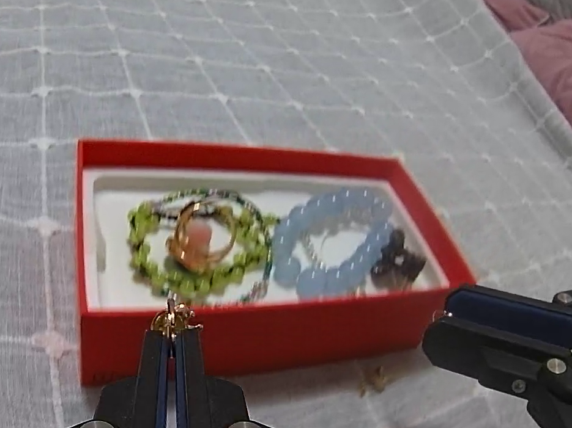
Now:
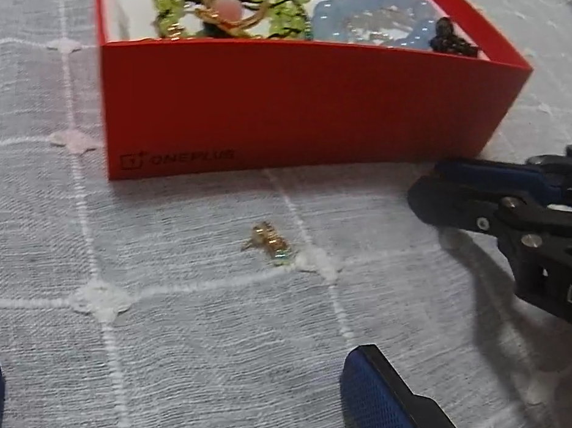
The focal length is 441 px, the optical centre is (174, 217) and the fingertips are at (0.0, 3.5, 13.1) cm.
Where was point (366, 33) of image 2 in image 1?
[322, 244]
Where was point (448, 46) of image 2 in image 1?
[395, 258]
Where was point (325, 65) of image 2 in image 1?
[275, 318]
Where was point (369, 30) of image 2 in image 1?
[327, 237]
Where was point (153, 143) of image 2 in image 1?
[121, 368]
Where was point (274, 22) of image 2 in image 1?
[239, 243]
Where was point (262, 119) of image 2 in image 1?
[215, 352]
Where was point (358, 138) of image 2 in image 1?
[301, 354]
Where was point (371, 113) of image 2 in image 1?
[312, 338]
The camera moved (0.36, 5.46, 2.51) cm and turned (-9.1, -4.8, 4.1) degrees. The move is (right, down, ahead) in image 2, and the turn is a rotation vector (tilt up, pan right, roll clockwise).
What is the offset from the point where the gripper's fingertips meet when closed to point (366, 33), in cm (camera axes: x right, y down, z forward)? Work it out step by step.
In image 1: (322, 244)
Lens distortion: too large to triangulate
Depth ≈ 15.5 cm
Right of the camera ≈ 7.8 cm
Down from the camera ≈ -7.5 cm
From the fingertips = (right, down, depth) - fingertips = (7.8, -7.5, 15.5) - (0.0, 3.5, 13.1) = (7.8, -11.0, 2.4) cm
Between the fingers? no
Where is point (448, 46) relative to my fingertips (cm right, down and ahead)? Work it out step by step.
In image 1: (395, 258)
Lens distortion: too large to triangulate
Depth ≈ 14.3 cm
Right of the camera ≈ 11.1 cm
Down from the camera ≈ -6.9 cm
From the fingertips = (right, down, depth) - fingertips = (11.1, -6.9, 14.3) - (0.0, 3.5, 13.1) = (11.1, -10.4, 1.2) cm
Between the fingers? no
